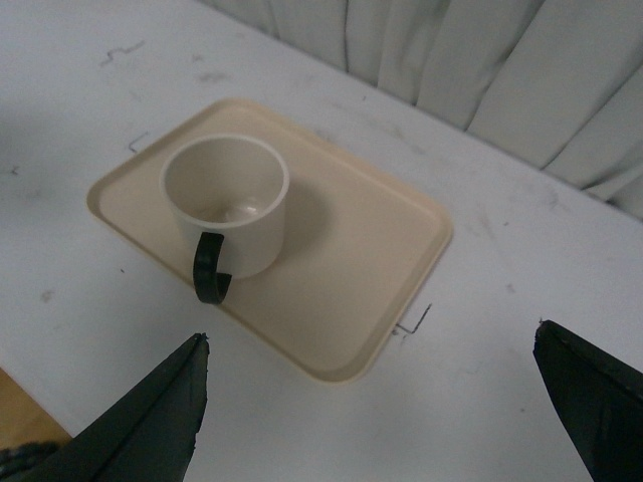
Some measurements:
2 inches of clearance, enough for the mug near column 224, row 183?
Answer:
No.
What depth would a depth sensor at the camera report for the mug near column 224, row 183 (inches)? A rough figure will do. Tell me briefly.
Answer:
The distance between the lens and the mug near column 224, row 183 is 14 inches.
Sanity check: how long is the mug near column 224, row 183 really (inches)? A rough figure will do. Tell me briefly.
Answer:
The longest visible dimension of the mug near column 224, row 183 is 5 inches.
